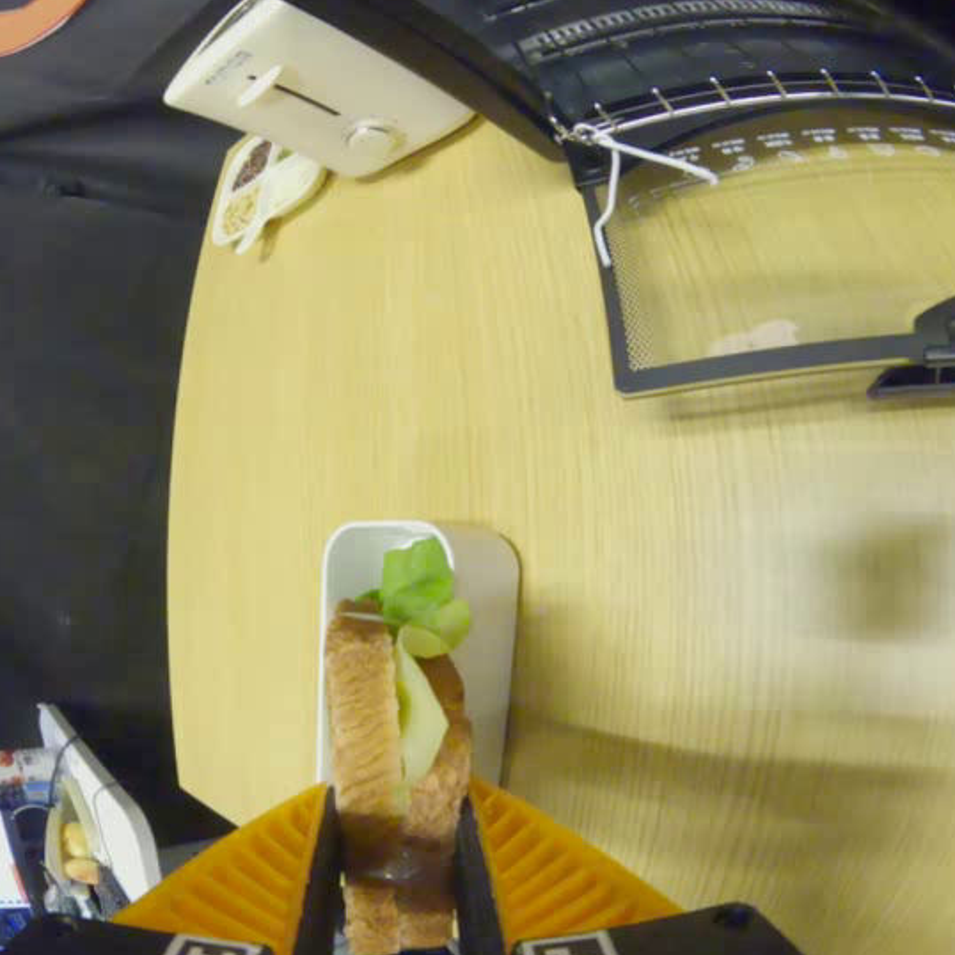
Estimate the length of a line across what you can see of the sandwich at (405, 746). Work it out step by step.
True size ~ 3.1 cm
Endpoints: (332, 748), (470, 746)
Apparent size = sqrt((470 - 332)**2 + (748 - 746)**2) = 138 px
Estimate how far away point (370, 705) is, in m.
0.125
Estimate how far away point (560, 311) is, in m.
0.214
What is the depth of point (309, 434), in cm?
32.0
